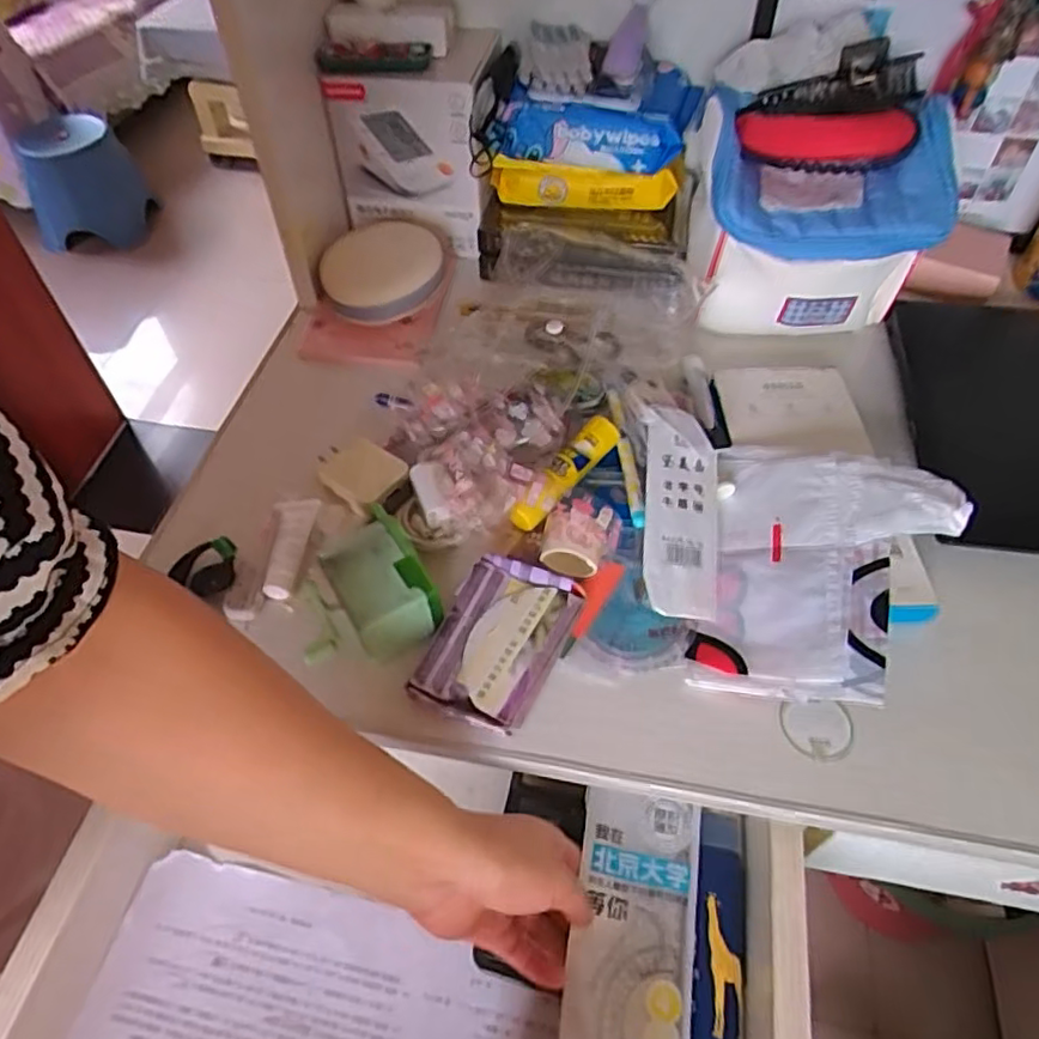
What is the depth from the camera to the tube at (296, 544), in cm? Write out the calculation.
Edge pixels: (304, 498), (270, 600)
Real size across the view ≈ 7.2 cm
Size in pixels = √((304 − 270)² + (600 − 498)²) = 108 px
Focal length ≈ 730 px
Depth = focal length × real size / size in pixels = 730 × 7.2 / 108 = 48.7 cm
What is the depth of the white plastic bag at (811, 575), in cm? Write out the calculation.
Edge pixels: (719, 513), (972, 513)
Real size across the view ≈ 15.7 cm
Size in pixels = 972 − 719 = 253 px
Depth = focal length × real size / size in pixels = 730 × 15.7 / 253 = 45.3 cm
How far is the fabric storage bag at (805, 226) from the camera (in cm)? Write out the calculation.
Edge pixels: (690, 210), (957, 210)
Real size across the view ≈ 21.8 cm
Size in pixels = 957 − 690 = 267 px
Depth = focal length × real size / size in pixels = 730 × 21.8 / 267 = 59.6 cm
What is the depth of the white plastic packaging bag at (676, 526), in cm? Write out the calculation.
Edge pixels: (681, 410), (678, 618)
Real size across the view ≈ 13.6 cm
Size in pixels = √((681 − 678)² + (618 − 410)²) = 208 px
Depth = focal length × real size / size in pixels = 730 × 13.6 / 208 = 47.7 cm
